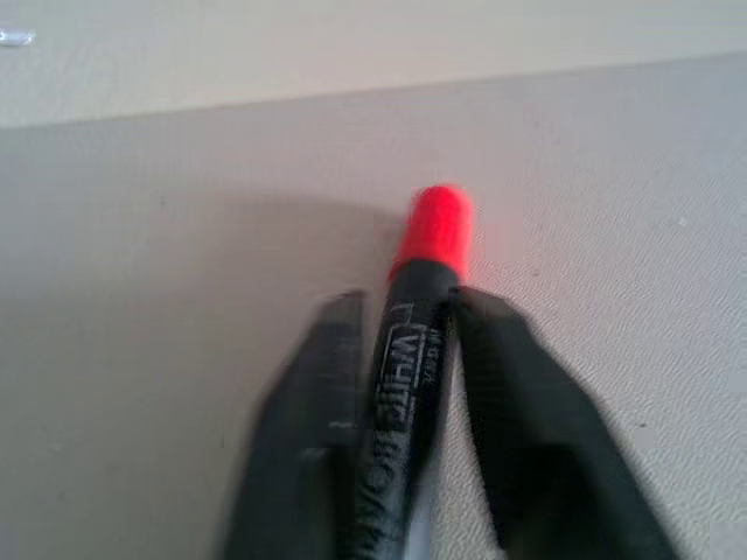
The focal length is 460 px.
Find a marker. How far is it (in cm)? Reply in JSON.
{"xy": [403, 428], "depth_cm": 8.1}
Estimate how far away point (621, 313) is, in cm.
12.1
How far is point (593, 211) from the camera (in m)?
0.142
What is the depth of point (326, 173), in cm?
14.8
